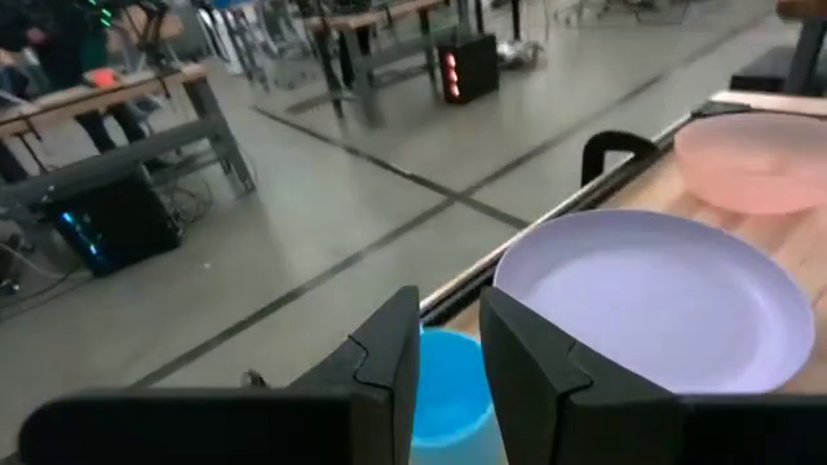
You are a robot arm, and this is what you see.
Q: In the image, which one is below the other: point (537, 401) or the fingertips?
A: Point (537, 401)
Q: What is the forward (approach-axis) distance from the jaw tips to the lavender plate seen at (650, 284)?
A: Approx. 28.1 centimetres
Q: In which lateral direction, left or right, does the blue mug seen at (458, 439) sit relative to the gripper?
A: Right
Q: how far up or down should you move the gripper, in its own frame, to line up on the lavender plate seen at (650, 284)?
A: 13.3 centimetres down
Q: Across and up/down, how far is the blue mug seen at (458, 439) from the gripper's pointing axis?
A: 1.3 centimetres right, then 13.1 centimetres down
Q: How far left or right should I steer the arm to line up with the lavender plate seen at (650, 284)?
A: 22.4 centimetres right
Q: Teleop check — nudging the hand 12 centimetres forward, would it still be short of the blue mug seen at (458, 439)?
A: No
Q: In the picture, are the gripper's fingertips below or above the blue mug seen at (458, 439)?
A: Above
